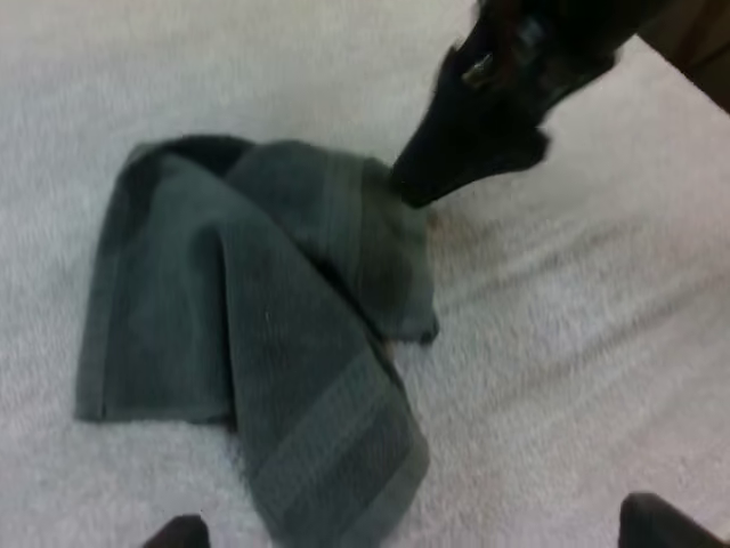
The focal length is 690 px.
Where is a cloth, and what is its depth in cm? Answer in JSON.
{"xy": [217, 322], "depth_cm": 38.5}
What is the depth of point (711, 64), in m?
1.560
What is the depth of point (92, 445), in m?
0.370
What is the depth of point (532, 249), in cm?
51.4
